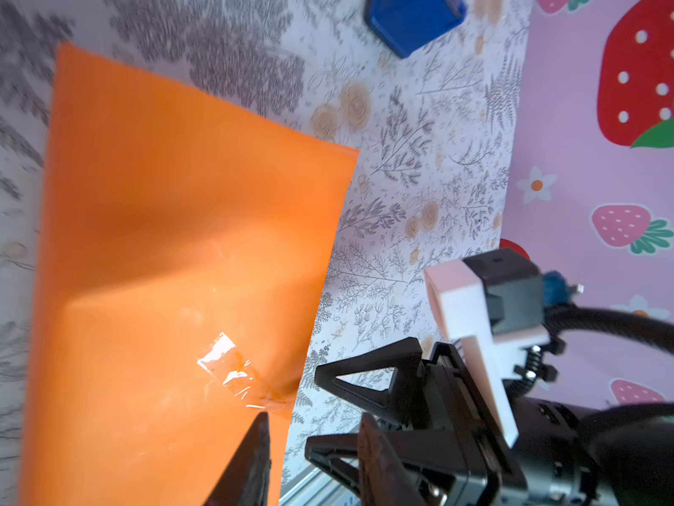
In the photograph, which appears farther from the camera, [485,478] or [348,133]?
[348,133]

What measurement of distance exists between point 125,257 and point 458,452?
17.6 centimetres

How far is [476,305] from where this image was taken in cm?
13.5

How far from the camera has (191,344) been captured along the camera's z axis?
0.139 metres

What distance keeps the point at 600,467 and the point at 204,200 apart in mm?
247

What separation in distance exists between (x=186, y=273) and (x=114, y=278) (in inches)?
1.10

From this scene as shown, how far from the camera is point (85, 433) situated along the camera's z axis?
0.383 ft

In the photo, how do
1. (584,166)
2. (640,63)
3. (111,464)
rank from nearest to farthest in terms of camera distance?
1. (111,464)
2. (640,63)
3. (584,166)

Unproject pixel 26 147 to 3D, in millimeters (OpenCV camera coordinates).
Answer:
(-159, -51, 135)

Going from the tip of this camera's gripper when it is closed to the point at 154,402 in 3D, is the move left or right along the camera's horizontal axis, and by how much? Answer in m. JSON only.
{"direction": "left", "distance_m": 0.084}

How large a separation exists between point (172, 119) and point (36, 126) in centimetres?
8.9

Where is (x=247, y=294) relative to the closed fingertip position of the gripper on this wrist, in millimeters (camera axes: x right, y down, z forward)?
(-41, -34, 58)

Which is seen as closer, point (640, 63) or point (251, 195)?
point (251, 195)

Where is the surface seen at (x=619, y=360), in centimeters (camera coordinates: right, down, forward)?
(50.7, 18.2, 54.5)

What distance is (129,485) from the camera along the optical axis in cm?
13.5

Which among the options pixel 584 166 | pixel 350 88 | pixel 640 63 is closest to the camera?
pixel 350 88

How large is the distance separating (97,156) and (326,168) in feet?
0.339

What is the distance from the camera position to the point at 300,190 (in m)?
0.154

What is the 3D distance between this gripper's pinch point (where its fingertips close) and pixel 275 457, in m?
0.127

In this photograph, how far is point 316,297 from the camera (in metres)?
0.178

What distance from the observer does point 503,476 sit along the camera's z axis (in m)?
0.134

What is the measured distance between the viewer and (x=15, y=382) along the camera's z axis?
0.476ft

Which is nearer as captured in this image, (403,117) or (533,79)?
(403,117)

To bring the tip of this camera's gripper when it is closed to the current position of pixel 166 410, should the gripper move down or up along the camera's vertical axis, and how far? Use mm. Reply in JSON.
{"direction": "down", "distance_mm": 22}

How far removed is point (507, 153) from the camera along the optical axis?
52.1 cm

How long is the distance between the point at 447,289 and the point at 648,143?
0.539 metres

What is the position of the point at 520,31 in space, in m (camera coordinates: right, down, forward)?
(0.270, -0.306, 0.458)
